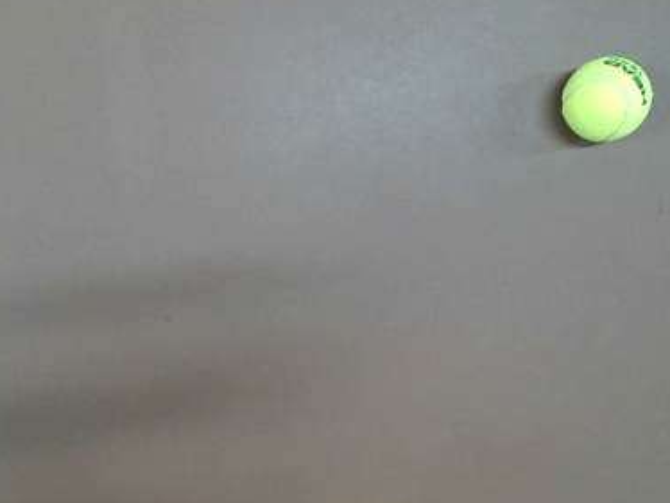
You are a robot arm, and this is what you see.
| camera range to the surface at [330, 235] (centimetres) | 62.6 |
| camera-to-surface at [160, 267] distance (centimetres) | 61.8 |
| point-to-point distance the surface at [165, 178]–the surface at [196, 366] (centimetres) | 17.4 |
| direct distance the surface at [588, 33]–the surface at [160, 267] (centimetres) | 42.2 |
| the surface at [588, 33] range from camera (centimetres) | 62.0 |
